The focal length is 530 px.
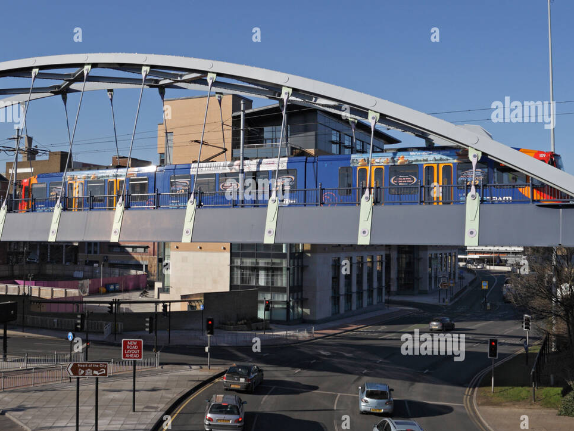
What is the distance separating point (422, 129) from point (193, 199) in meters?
10.1

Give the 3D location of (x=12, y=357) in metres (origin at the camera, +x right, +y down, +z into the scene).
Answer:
(-15.90, 8.20, 30.00)

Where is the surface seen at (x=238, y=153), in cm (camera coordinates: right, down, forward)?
(-546, -694, 5957)

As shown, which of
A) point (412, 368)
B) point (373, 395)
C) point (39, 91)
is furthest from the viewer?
point (39, 91)

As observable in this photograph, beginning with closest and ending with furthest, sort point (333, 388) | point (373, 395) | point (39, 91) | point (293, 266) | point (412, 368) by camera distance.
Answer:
point (373, 395), point (333, 388), point (412, 368), point (39, 91), point (293, 266)

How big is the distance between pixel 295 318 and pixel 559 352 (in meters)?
22.9

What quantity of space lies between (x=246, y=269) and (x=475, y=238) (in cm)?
3312

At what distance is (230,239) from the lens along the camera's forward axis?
23.2 metres

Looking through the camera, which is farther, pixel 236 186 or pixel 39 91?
pixel 39 91

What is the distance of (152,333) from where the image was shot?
4047 centimetres

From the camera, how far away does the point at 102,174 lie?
3577 centimetres

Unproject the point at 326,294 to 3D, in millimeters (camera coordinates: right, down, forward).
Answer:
(3871, 7807, 52888)

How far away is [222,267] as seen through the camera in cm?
5083

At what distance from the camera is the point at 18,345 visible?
34.9 meters

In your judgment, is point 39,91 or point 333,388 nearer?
point 333,388

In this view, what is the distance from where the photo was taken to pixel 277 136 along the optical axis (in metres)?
59.6

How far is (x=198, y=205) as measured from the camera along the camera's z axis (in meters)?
23.8

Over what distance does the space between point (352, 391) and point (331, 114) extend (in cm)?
3529

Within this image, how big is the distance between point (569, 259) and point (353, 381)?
46.6 feet

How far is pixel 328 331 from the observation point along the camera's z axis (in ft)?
151

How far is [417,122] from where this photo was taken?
69.4 feet

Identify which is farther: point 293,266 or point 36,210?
point 293,266

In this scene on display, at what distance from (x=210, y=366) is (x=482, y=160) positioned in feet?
59.2
